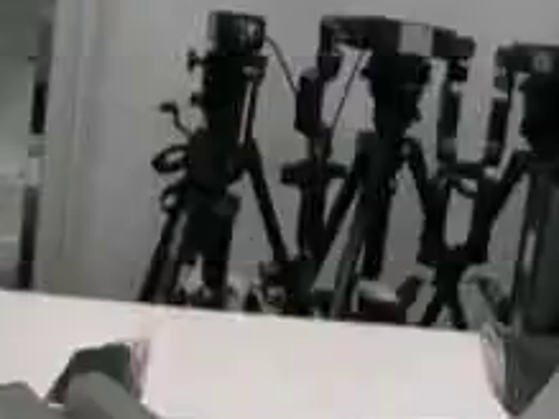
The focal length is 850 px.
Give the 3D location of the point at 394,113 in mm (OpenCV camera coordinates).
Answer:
(177, -147, 1290)

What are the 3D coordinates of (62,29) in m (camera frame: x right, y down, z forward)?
(-0.375, -0.312, 1.465)

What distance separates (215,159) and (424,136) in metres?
0.48

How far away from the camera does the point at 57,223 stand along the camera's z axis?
4.937ft

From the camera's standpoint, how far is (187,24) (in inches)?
63.99

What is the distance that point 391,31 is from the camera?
4.152 feet

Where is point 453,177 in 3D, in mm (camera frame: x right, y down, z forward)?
(295, -55, 1427)

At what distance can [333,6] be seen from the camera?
169.5cm

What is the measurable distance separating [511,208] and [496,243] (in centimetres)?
8.0

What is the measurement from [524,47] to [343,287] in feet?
1.64

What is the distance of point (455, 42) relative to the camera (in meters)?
1.34

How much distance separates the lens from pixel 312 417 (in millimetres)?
556

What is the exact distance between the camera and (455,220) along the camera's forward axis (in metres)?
1.51

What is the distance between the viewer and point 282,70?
1.69 m

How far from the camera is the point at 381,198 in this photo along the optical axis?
1316 millimetres
